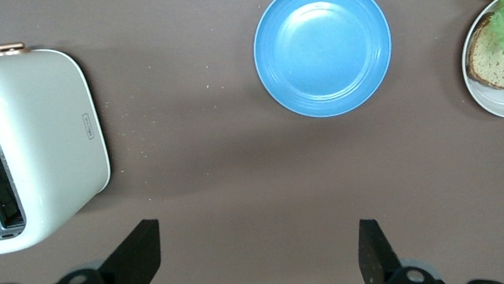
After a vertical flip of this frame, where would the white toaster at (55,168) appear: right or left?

left

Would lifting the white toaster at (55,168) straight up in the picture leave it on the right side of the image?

no

